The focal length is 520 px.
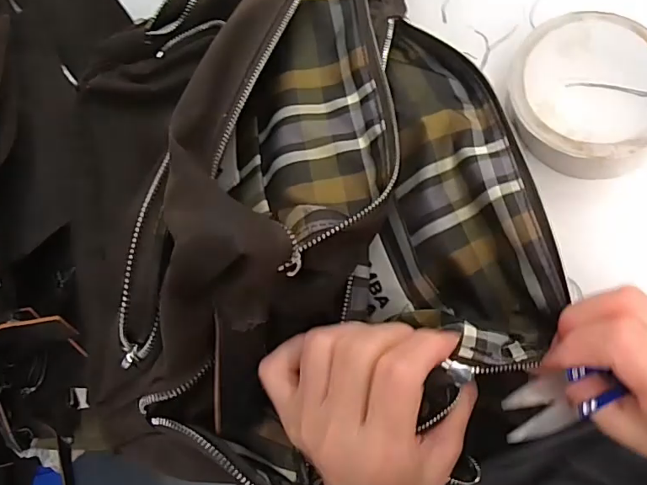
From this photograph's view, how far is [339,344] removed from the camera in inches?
7.97

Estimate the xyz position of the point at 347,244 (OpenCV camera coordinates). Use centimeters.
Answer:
(1.1, 0.1, 22.8)

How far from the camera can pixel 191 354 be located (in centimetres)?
21.7

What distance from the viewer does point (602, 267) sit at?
0.829ft

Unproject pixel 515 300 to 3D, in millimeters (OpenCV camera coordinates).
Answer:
(94, 29, 242)

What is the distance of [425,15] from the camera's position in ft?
1.063

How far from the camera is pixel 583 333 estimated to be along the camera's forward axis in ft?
0.599

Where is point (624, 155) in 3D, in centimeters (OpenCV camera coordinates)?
(14.4, -4.6, 22.1)

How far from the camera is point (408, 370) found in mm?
187

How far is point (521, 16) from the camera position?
297 mm

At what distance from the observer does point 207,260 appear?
0.589ft

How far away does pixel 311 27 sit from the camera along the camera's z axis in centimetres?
28.7
